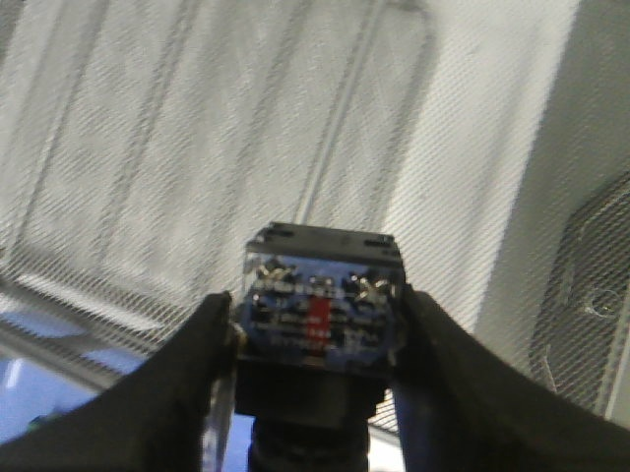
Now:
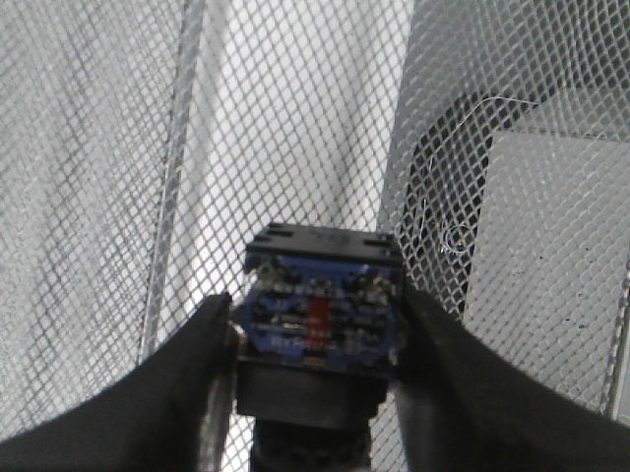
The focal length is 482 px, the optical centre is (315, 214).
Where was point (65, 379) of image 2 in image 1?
hidden
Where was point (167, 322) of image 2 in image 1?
hidden
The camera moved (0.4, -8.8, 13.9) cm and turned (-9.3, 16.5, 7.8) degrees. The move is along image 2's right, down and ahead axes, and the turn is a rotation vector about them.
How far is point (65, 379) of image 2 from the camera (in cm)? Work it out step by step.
Match in image 1: hidden, so can't triangulate
Depth ≈ 22.9 cm
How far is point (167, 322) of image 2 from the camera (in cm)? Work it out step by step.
Match in image 1: hidden, so can't triangulate
Depth ≈ 23.0 cm
